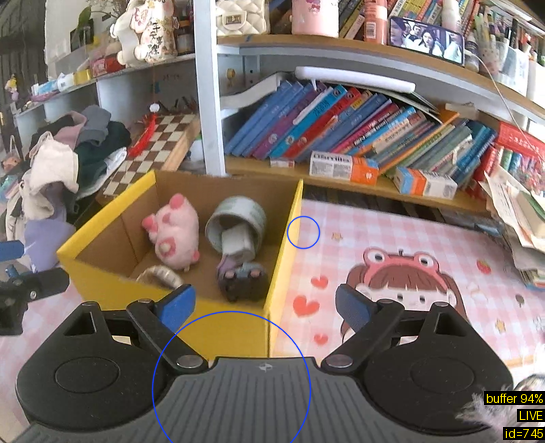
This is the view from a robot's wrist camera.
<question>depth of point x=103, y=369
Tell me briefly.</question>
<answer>45mm or so.</answer>
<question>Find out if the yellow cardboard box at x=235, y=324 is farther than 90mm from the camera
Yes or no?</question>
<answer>yes</answer>
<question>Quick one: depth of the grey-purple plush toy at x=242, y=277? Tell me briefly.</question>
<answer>296mm or so.</answer>
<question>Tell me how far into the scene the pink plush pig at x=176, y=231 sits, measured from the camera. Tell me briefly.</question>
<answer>Estimated at 335mm.</answer>
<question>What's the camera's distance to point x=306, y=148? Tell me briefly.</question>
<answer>535mm or so.</answer>
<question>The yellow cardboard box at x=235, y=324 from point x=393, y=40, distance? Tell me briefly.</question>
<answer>Around 512mm.</answer>
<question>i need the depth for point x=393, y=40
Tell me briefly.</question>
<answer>Close to 327mm.</answer>
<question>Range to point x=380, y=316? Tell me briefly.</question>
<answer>81mm from the camera.</answer>
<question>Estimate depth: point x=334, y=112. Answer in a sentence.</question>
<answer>The depth is 488mm.</answer>
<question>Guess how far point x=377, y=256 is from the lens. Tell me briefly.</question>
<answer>Estimated at 377mm.</answer>
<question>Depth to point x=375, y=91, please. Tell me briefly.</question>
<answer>439mm or so.</answer>
